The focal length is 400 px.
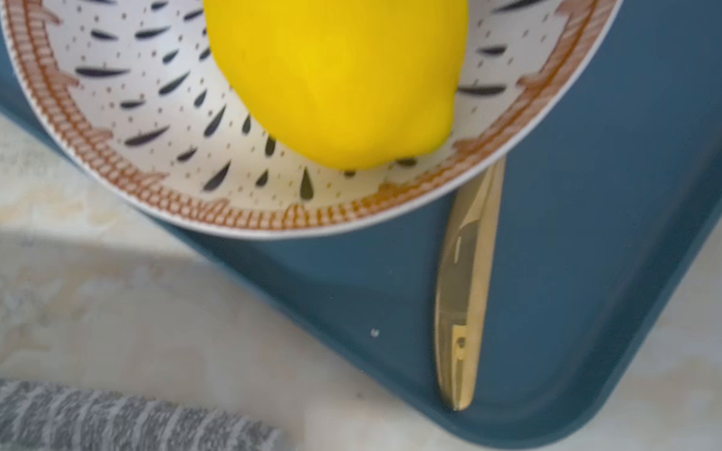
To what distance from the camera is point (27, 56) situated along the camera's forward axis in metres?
0.13

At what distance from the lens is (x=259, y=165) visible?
0.15 metres

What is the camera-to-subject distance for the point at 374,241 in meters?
0.16

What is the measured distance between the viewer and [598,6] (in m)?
0.14

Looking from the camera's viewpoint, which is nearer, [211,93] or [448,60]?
[448,60]

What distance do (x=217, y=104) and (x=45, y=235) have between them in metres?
0.09

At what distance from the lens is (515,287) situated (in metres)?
0.16

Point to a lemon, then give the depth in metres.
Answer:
[336, 33], 0.106 metres

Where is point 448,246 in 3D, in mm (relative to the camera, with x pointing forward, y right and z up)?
(154, 30, -8)

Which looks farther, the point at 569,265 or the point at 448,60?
the point at 569,265

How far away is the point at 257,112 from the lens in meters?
0.12

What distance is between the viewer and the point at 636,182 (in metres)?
0.17

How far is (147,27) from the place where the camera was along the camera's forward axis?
0.517ft

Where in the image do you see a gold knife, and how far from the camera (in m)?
(466, 287), 0.150 m

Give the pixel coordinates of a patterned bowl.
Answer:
(99,108)

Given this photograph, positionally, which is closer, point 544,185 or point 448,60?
point 448,60

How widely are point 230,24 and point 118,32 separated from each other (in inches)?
2.91

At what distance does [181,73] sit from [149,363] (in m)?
0.11

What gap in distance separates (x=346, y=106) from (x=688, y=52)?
13.6 cm

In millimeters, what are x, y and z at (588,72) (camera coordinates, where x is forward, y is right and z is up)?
(173, 79, 50)
